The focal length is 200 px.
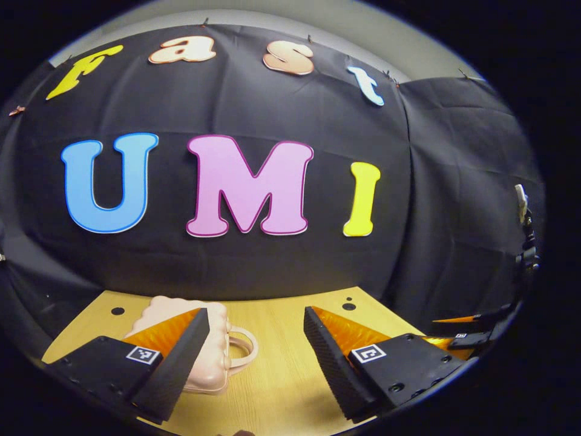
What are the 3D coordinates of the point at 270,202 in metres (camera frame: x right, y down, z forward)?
(-0.055, -0.048, 0.528)

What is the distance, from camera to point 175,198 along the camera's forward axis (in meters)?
0.428

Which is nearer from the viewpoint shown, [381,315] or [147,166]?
[147,166]

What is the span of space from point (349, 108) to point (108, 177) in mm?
826

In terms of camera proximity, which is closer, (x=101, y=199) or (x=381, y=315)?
(x=101, y=199)

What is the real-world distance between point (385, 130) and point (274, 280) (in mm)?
806

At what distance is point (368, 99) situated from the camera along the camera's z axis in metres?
0.626

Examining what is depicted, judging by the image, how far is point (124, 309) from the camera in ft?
1.310

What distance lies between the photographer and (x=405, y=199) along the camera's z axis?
785 millimetres

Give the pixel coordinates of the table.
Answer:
(280, 388)

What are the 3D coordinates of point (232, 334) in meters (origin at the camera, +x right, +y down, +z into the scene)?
(-0.154, 0.391, 0.455)

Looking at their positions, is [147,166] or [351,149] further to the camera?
[351,149]

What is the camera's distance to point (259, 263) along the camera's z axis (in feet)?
1.853

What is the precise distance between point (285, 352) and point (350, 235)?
480mm

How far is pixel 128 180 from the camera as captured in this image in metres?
0.360

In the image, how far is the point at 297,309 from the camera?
62.9cm

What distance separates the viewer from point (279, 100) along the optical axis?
485 millimetres

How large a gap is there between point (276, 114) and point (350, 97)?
34.7 centimetres
